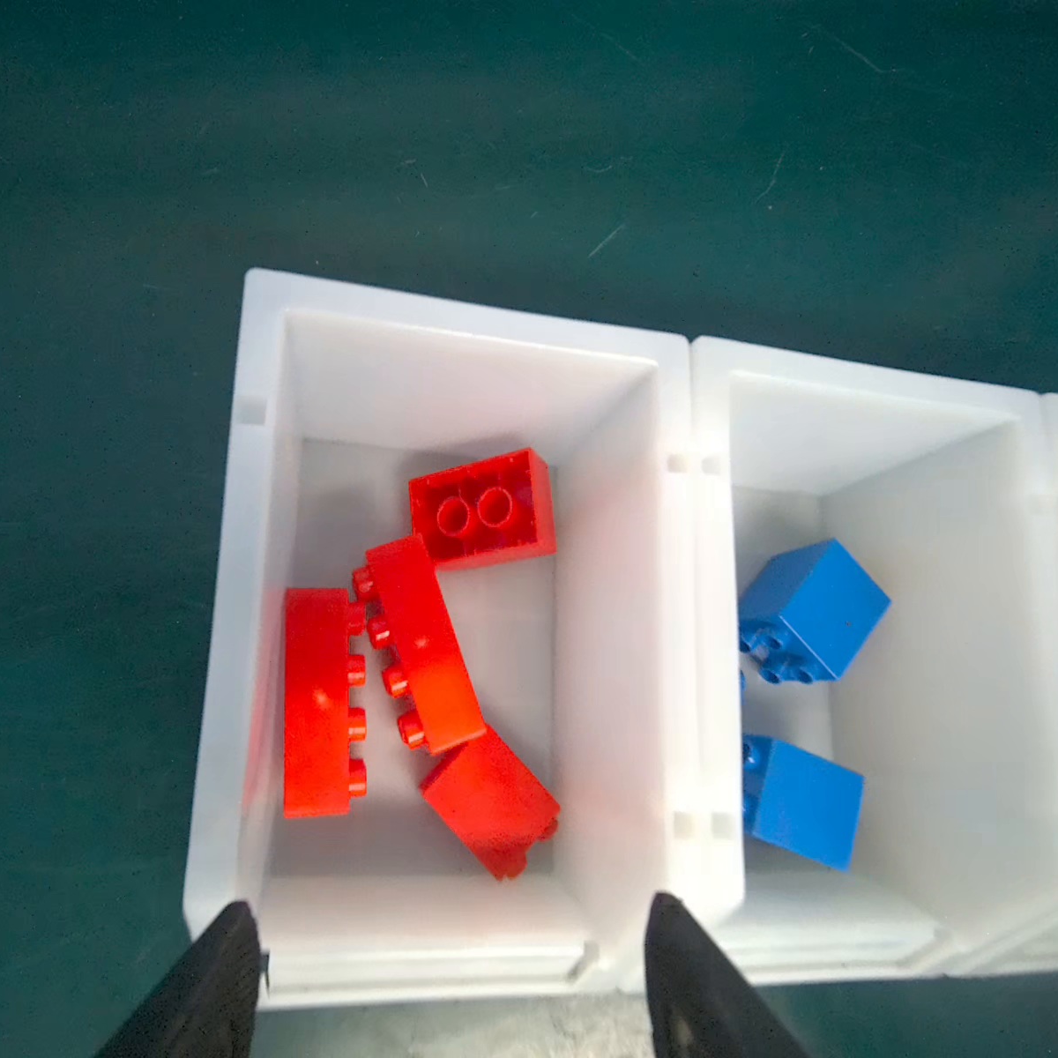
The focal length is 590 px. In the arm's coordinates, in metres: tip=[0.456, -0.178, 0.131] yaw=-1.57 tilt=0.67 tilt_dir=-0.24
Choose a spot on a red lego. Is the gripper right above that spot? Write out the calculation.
Red lego: at (480, 509)
Where the gripper would land: (393, 766)
Offset right in the picture: about 0.027 m
Offset up in the picture: about 0.082 m
Picture right, in the arm's axes = (cos(yaw), sin(yaw)) = (cos(-1.57), sin(-1.57)) = (0.001, -1.000)
Picture up, in the arm's axes = (-sin(yaw), cos(yaw)) = (1.000, 0.001)
Move = offset right * picture right + offset up * picture up = 0.027 * (0.001, -1.000) + 0.082 * (1.000, 0.001) = (0.082, -0.027) m
Goal = tip + move = (0.456, -0.178) + (0.082, -0.027) = (0.538, -0.205) m
Distance to move = sqrt(0.082^2 + (-0.027)^2) = 0.086 m
Lined up (within 0.02 m)? 0.086 >= 0.02, so no
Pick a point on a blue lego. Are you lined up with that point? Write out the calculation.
Blue lego: at (809, 611)
Where the gripper would land: (393, 766)
Offset right in the picture: about 0.142 m
Offset up in the picture: about 0.049 m
Picture right, in the arm's axes = (cos(yaw), sin(yaw)) = (cos(-1.57), sin(-1.57)) = (0.001, -1.000)
Picture up, in the arm's axes = (-sin(yaw), cos(yaw)) = (1.000, 0.001)
Move = offset right * picture right + offset up * picture up = 0.142 * (0.001, -1.000) + 0.049 * (1.000, 0.001) = (0.049, -0.142) m
Goal = tip + move = (0.456, -0.178) + (0.049, -0.142) = (0.505, -0.320) m
Distance to move = sqrt(0.049^2 + (-0.142)^2) = 0.150 m
Lined up (within 0.02 m)? 0.150 >= 0.02, so no
